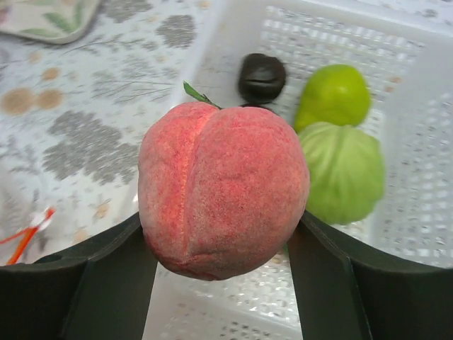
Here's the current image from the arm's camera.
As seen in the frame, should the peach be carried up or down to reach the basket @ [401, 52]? Up
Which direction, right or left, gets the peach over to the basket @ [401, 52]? Right
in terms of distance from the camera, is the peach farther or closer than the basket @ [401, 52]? Closer
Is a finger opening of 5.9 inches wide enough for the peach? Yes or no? Yes
